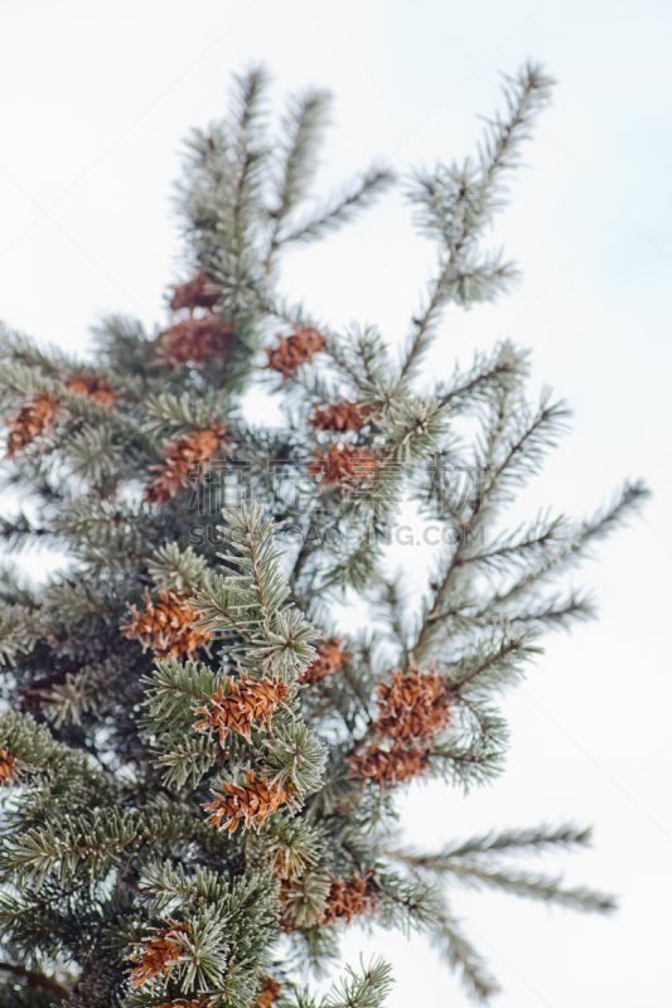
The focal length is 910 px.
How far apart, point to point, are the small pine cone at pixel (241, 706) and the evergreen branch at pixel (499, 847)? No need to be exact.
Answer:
12 inches
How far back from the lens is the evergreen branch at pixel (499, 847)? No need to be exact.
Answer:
27 inches
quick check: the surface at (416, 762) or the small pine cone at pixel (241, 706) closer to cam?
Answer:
The small pine cone at pixel (241, 706)
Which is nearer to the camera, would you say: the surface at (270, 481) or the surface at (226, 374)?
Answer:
The surface at (270, 481)
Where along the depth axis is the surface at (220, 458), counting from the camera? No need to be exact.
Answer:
27 inches
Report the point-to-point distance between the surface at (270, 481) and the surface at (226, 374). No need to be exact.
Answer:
6 inches
